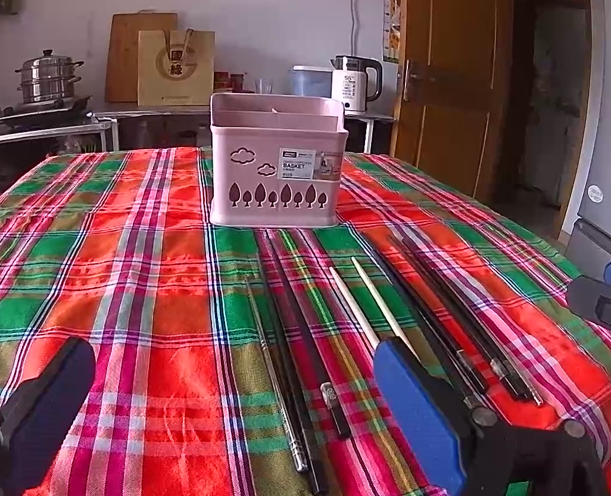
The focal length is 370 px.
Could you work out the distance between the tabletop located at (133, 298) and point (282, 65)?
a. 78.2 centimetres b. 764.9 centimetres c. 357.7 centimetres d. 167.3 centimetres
d. 167.3 centimetres
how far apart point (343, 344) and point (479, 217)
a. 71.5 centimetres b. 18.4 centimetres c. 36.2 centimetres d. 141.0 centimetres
c. 36.2 centimetres
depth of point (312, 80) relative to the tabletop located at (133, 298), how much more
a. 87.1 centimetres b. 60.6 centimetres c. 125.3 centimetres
c. 125.3 centimetres
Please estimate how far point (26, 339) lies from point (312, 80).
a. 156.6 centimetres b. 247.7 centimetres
a. 156.6 centimetres
